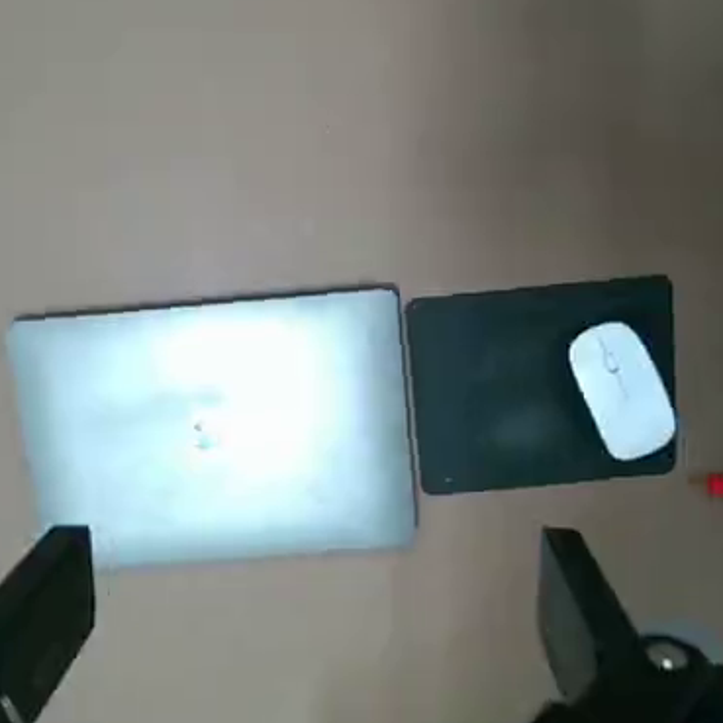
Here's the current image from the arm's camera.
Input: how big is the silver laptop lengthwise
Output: About 30.4 centimeters
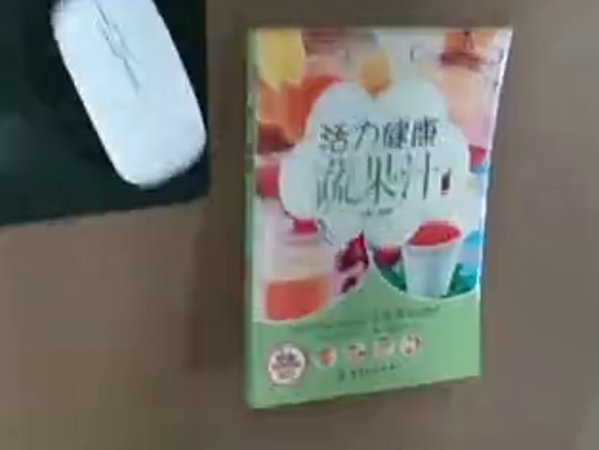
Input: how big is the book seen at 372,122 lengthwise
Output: About 24.1 centimeters
